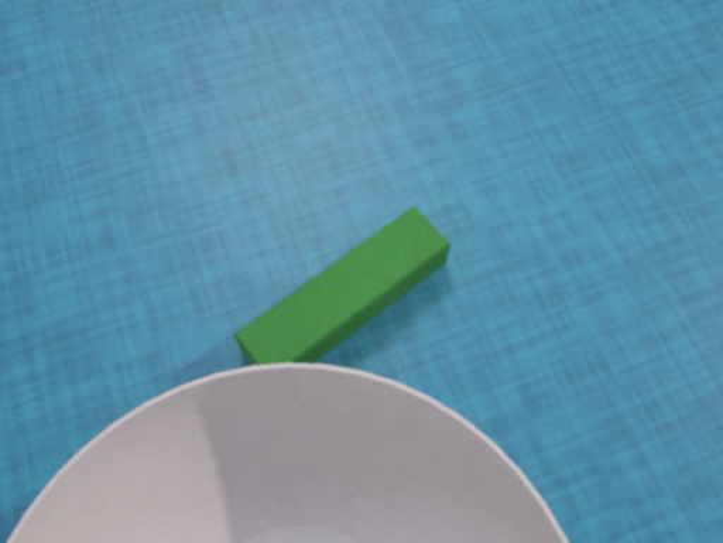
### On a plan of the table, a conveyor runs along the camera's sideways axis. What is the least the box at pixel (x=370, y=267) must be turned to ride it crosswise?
51°

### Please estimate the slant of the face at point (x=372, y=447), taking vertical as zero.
42°

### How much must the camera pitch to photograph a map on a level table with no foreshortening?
24°

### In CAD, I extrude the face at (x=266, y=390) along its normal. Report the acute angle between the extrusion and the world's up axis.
71°

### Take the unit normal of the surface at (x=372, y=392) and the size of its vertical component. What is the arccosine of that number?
77°

